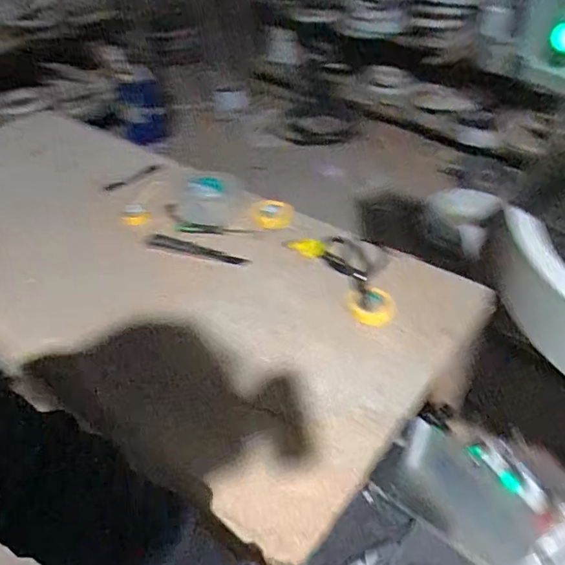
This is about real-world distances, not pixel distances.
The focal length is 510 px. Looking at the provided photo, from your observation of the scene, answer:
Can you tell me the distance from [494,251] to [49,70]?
8.047 feet

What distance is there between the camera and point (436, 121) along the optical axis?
7.643 feet

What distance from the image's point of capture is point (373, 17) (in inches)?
62.20

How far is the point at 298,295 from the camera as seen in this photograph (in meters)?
0.785

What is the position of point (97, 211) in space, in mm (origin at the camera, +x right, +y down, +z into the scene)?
(-353, -135, 978)

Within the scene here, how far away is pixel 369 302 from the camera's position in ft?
2.444

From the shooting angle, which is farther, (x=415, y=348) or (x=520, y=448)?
(x=520, y=448)

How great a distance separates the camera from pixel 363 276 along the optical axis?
76.5 centimetres

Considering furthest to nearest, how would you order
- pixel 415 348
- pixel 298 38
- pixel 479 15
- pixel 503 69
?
pixel 298 38 → pixel 503 69 → pixel 479 15 → pixel 415 348

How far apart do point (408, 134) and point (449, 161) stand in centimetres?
24.3

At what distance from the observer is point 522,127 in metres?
2.269

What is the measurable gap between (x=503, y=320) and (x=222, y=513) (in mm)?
499

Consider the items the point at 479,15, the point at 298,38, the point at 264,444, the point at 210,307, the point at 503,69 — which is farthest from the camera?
the point at 298,38

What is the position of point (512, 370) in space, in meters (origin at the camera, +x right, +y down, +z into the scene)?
(0.372, 0.142, 0.829)

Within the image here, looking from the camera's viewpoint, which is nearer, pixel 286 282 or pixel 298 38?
pixel 286 282

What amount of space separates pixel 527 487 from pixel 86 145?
103.3 cm

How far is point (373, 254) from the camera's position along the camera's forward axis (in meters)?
0.844

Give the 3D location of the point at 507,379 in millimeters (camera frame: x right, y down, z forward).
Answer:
(366, 158, 837)

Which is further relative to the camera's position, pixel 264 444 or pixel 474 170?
pixel 474 170

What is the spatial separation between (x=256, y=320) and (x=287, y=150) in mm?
2253

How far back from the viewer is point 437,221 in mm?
2333

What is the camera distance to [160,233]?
35.87 inches

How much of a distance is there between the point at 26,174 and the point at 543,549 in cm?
117.2
